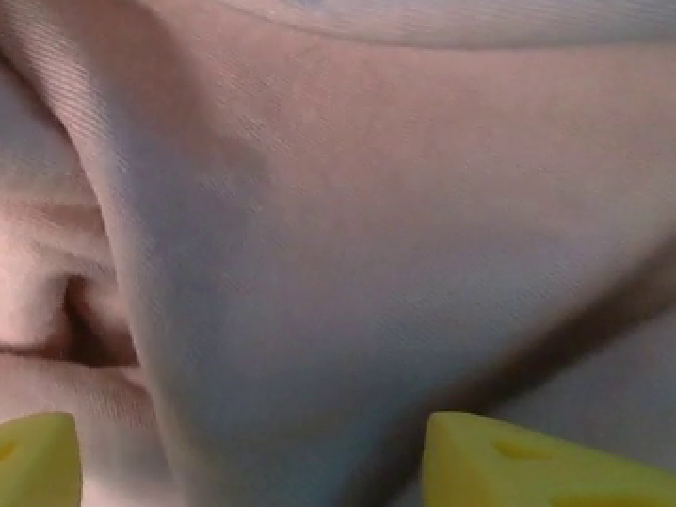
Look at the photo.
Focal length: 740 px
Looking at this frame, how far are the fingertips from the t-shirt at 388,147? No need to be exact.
Approximately 2 in.
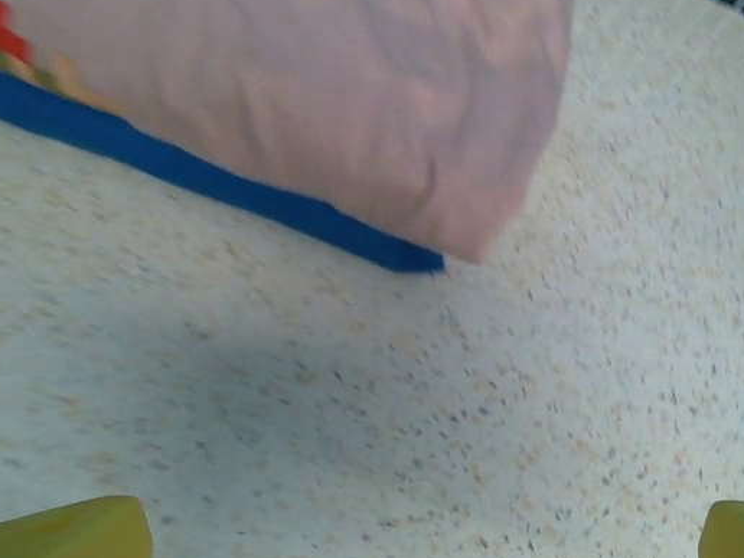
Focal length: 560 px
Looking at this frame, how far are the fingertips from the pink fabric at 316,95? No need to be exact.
Approximately 5 in.
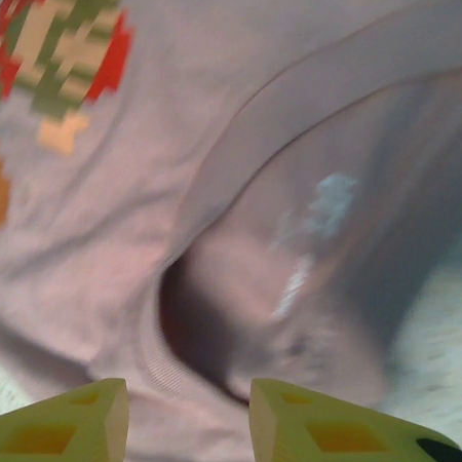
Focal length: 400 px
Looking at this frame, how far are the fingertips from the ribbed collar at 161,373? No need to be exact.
Approximately 3 in.
